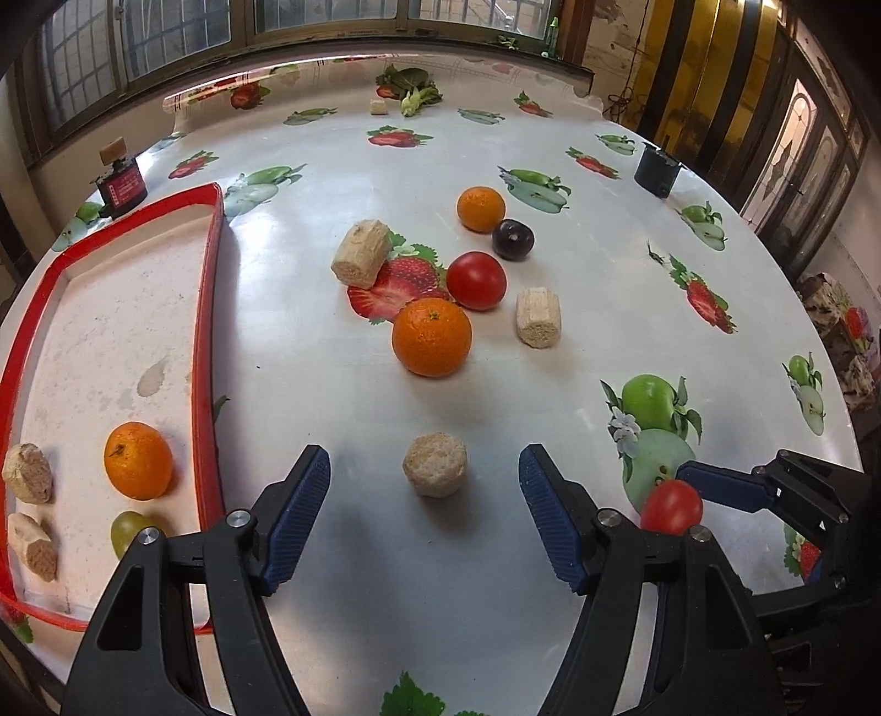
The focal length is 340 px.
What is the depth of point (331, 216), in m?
0.231
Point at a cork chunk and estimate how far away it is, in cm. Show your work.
Position in the image: (435, 464)
Edges: (402, 465), (467, 465)
Size in the image = 467 − 402 = 65 px
Physical size ≈ 2.4 cm
Distance = focal length × physical size ÷ size in the image = 340 × 2.4 ÷ 65 = 12.6 cm
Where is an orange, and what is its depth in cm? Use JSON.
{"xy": [138, 460], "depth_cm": 9.6}
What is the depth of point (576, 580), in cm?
6.0
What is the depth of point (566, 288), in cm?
20.6
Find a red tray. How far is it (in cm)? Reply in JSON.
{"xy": [207, 331], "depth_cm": 14.7}
